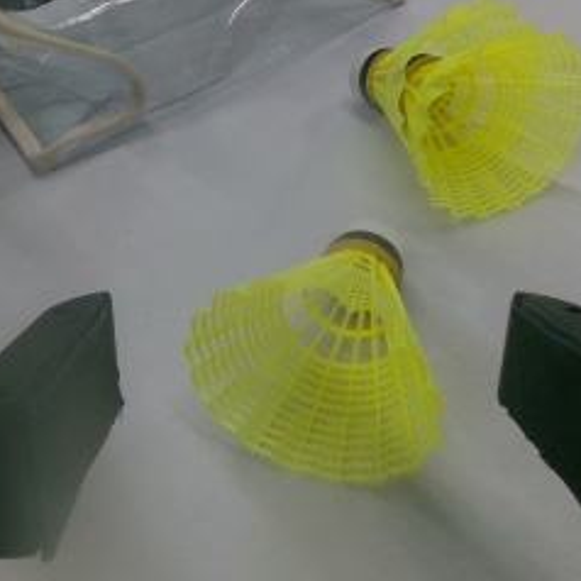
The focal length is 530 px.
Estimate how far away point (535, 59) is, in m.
0.183
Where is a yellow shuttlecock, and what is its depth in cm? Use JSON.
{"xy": [313, 379], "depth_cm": 16.1}
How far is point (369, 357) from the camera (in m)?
0.162
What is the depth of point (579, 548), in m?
0.124
